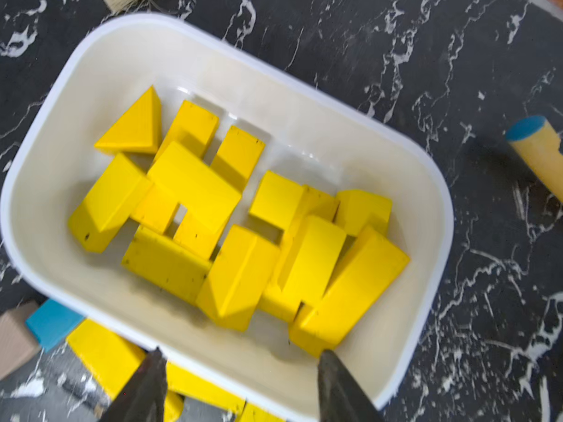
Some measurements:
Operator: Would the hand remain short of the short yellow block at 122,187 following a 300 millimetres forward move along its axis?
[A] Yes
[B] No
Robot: [B] No
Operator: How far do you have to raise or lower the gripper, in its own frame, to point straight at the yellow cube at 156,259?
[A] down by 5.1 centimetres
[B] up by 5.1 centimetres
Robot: [A] down by 5.1 centimetres
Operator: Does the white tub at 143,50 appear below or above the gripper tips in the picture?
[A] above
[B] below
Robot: [A] above
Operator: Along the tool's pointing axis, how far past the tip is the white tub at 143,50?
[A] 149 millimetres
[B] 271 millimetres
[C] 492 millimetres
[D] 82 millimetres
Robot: [A] 149 millimetres
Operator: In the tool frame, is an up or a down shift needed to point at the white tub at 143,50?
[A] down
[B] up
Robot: [B] up
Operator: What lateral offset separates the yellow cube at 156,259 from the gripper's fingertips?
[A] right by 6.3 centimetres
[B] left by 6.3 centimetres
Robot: [B] left by 6.3 centimetres
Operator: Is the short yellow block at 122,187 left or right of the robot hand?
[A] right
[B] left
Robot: [B] left
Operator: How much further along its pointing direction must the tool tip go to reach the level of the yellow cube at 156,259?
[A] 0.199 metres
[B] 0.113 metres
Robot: [B] 0.113 metres
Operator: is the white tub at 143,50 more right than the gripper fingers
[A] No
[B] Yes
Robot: [A] No
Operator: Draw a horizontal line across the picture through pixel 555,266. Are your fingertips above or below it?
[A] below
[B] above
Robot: [A] below
